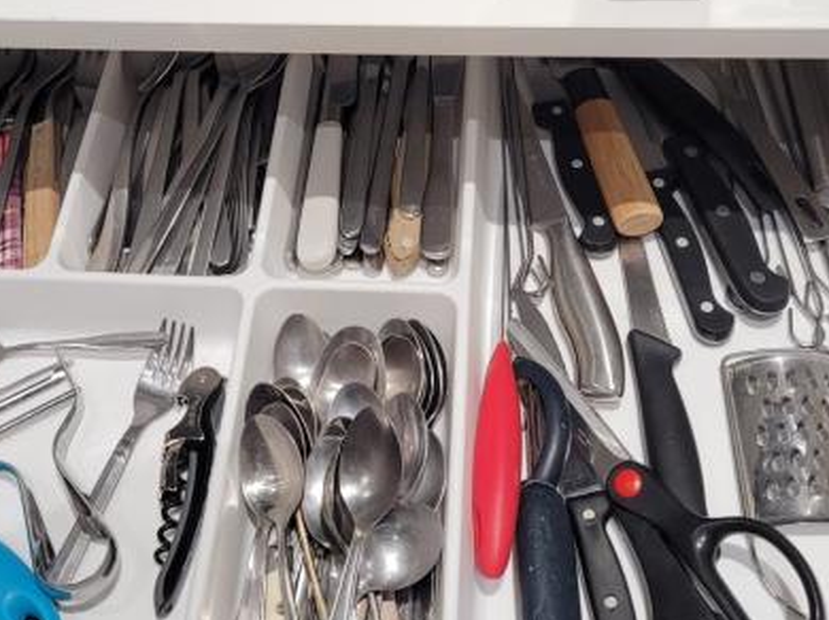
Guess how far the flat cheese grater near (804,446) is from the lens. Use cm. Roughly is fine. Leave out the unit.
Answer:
79
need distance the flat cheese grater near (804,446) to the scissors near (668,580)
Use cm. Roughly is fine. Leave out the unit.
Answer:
9
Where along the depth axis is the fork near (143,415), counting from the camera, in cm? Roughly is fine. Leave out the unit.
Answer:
83
